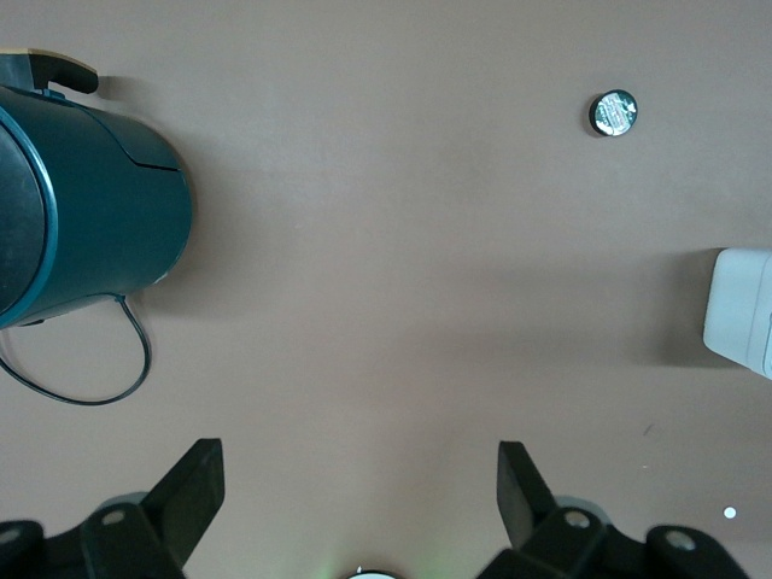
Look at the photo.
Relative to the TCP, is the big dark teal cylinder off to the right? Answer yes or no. No
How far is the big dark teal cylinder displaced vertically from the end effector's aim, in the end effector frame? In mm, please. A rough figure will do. Up: 108 mm
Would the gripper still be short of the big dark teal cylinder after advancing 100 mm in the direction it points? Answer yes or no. Yes
